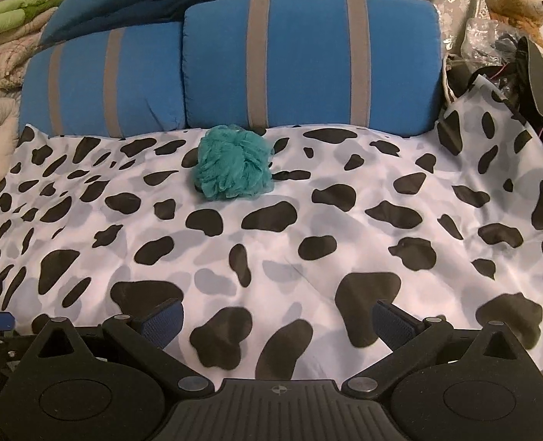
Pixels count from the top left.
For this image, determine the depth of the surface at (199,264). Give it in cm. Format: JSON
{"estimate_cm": 36.1}

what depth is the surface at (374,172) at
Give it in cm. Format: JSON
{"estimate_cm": 45.4}

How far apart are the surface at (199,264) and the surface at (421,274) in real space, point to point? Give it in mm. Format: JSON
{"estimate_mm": 275}

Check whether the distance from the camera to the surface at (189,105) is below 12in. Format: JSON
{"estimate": false}

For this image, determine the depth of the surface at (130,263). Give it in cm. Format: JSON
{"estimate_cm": 36.9}

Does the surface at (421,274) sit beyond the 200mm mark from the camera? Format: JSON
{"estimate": true}

